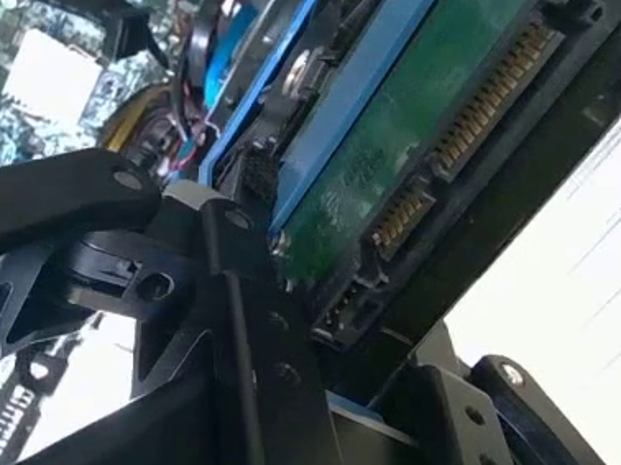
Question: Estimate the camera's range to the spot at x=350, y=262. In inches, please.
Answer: 4.1 inches

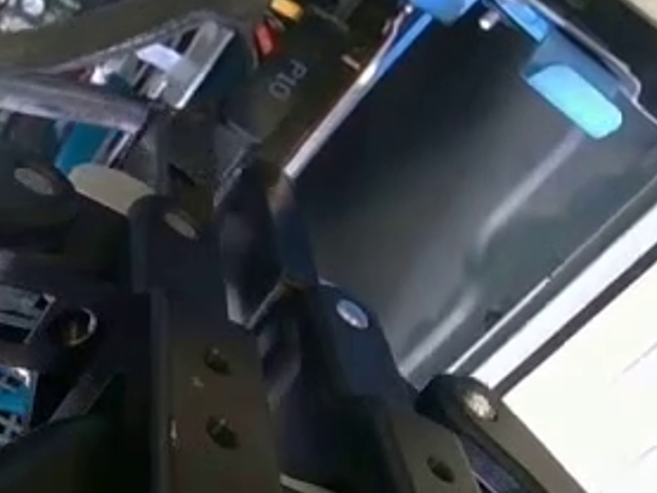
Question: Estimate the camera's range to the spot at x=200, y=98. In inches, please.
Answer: 6.3 inches

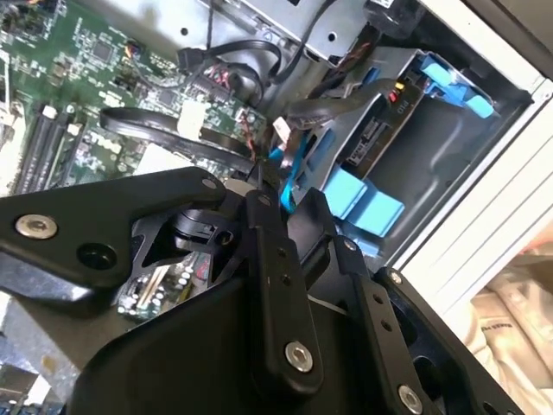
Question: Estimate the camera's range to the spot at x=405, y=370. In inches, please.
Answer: 2.8 inches

